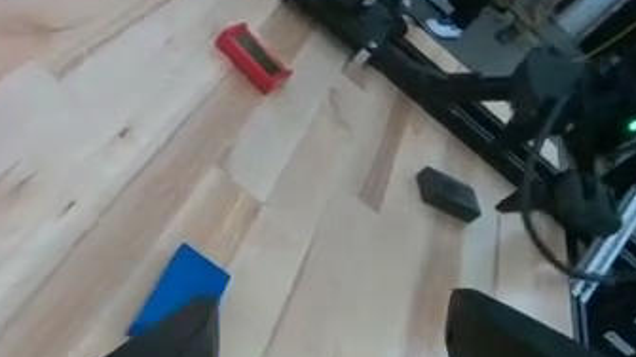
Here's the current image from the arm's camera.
**From the camera, how far is the spot at column 130, row 299?
A) 104.7 cm
B) 48.2 cm
C) 71.0 cm
D) 32.7 cm**
D) 32.7 cm

**Pick the farther one: the spot at column 623, row 263 or the spot at column 114, row 206.
A) the spot at column 623, row 263
B) the spot at column 114, row 206**
A) the spot at column 623, row 263

**Check which of the spot at column 369, row 291 and the spot at column 272, row 105 is farther from the camera.
A) the spot at column 369, row 291
B) the spot at column 272, row 105**
B) the spot at column 272, row 105

